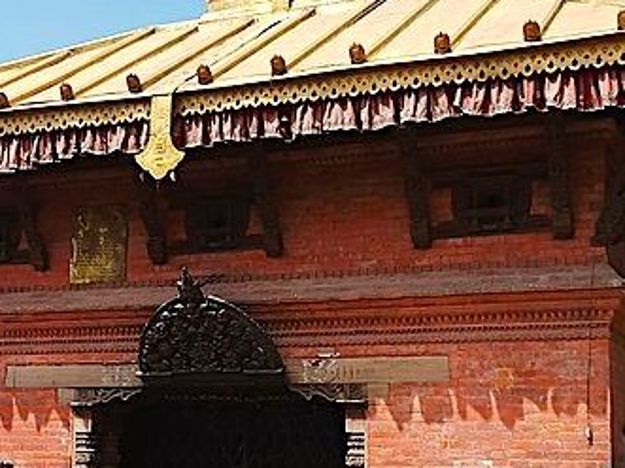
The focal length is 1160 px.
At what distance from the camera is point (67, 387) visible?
37.1 feet

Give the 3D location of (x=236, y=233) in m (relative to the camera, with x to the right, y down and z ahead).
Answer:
(-0.72, -0.01, 11.07)

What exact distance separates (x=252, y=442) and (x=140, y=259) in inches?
83.1

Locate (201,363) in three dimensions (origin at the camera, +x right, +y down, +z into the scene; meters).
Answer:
(-1.03, 1.19, 10.62)

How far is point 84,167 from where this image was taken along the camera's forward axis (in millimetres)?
11260

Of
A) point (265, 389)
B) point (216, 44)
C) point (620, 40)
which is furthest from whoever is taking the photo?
point (216, 44)

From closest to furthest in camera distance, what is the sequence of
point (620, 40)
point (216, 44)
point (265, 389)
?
point (620, 40) → point (265, 389) → point (216, 44)

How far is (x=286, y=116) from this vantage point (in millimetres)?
9886

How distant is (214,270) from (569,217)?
11.0ft

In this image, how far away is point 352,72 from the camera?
9.71 meters

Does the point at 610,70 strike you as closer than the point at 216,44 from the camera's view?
Yes

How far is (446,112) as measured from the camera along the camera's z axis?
9.37m

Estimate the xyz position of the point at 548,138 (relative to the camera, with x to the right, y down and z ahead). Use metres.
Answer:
(1.91, -0.76, 9.67)

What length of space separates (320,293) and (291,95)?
1814 mm

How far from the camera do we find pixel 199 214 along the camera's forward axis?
1129 centimetres

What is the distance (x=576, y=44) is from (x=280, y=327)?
359 centimetres

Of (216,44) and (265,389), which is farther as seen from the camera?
(216,44)

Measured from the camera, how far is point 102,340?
1132 centimetres

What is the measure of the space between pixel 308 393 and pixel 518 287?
2.10 meters

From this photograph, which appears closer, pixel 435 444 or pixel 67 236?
pixel 435 444

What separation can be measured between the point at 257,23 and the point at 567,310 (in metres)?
5.92

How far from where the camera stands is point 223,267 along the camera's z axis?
1105 cm

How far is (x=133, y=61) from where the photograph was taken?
12804mm
